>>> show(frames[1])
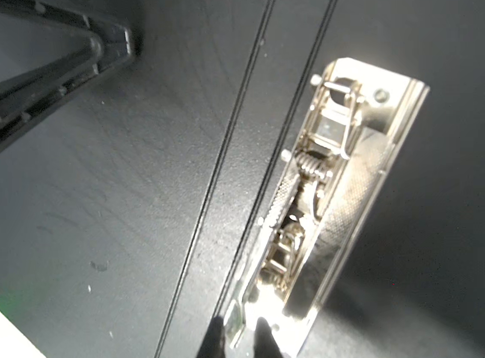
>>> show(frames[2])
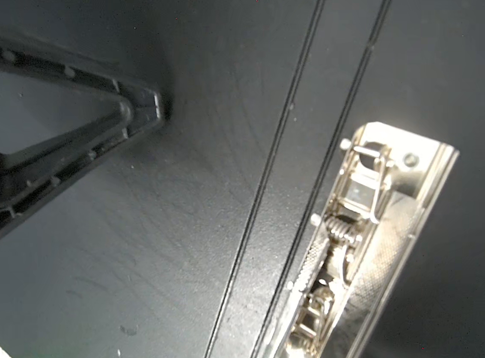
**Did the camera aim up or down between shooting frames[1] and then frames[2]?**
up

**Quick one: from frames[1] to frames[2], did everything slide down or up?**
down

